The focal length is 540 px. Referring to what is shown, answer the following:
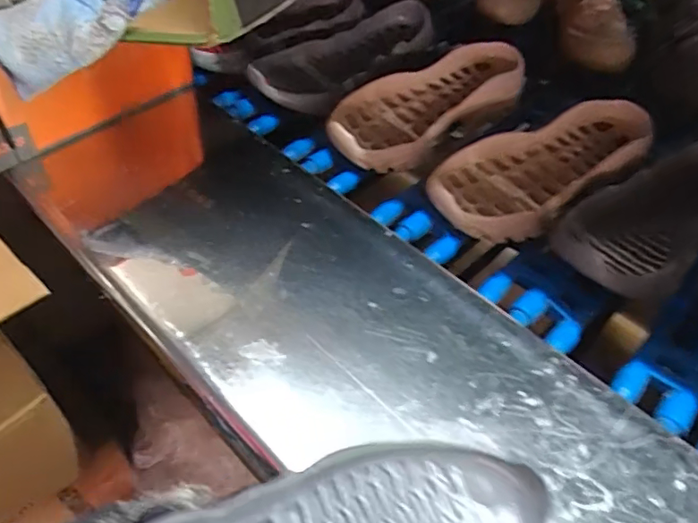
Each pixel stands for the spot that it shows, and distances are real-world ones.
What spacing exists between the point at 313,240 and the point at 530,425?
24.1 cm

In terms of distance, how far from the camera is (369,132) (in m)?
0.643

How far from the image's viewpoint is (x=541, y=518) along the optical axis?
12.70 inches

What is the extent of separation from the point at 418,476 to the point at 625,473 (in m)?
0.151

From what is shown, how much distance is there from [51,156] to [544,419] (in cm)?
52.2

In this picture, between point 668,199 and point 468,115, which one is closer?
point 668,199

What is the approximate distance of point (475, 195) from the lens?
587 mm

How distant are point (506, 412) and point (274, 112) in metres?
0.463

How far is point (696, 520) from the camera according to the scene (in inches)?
14.29

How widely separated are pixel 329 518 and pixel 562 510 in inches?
6.19

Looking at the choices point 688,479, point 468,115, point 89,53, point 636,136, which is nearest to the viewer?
point 688,479

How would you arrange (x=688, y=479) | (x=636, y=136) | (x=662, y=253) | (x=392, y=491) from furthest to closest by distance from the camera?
(x=636, y=136) → (x=662, y=253) → (x=688, y=479) → (x=392, y=491)

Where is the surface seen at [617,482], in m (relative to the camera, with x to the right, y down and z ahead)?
(0.183, 0.151, 0.376)

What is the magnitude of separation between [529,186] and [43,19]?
0.503 meters

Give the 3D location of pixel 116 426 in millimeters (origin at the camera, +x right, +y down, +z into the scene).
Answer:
(-404, 287, 926)

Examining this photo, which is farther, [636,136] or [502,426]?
[636,136]

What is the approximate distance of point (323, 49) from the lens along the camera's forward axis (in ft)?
2.468

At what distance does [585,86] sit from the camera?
751mm

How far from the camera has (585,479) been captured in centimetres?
37.4

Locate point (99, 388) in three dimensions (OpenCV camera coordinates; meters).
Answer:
(-0.428, 0.218, 0.912)

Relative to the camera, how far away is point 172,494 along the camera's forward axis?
294 mm

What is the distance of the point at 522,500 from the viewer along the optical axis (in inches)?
13.00

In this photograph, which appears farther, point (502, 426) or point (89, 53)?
point (89, 53)
